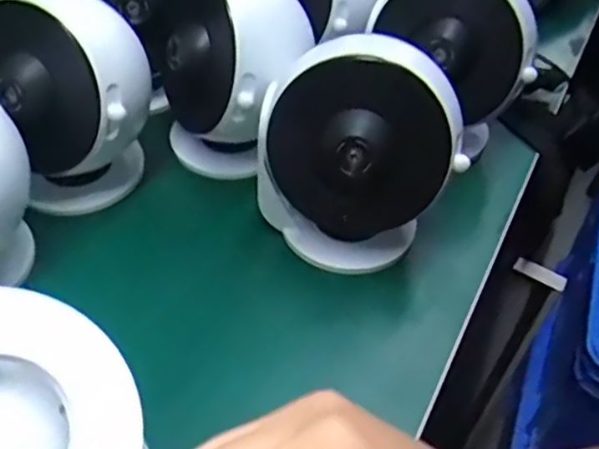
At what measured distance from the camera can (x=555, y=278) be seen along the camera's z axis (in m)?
0.584

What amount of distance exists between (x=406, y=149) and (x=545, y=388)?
0.530m

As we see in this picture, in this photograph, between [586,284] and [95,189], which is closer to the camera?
[95,189]

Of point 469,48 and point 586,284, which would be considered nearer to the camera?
point 469,48

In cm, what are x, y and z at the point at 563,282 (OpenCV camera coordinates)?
(24.6, 5.4, 58.1)

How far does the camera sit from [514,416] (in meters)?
0.783

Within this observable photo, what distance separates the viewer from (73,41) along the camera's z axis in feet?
1.095

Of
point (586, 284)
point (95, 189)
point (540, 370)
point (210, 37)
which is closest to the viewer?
point (210, 37)

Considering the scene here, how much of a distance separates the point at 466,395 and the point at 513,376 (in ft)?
0.240

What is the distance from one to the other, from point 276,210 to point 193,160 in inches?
3.13

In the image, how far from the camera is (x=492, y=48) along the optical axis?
38.4 centimetres

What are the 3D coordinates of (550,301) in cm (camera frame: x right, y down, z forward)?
(26.5, 8.2, 65.9)

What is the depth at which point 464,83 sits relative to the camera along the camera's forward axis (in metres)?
0.402

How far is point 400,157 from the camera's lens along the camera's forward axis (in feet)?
1.061

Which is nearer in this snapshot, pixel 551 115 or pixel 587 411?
pixel 551 115

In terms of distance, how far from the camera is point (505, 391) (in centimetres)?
76.8

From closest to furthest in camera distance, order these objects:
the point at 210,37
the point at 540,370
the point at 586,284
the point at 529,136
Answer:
the point at 210,37, the point at 529,136, the point at 586,284, the point at 540,370

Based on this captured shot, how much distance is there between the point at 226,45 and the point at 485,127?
0.209 metres

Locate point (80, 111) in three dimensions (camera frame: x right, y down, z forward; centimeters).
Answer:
(-12.1, -6.3, 35.1)

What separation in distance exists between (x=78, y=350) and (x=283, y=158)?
0.172 m

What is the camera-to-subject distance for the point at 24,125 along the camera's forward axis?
14.46 inches

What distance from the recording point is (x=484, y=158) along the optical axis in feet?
1.504
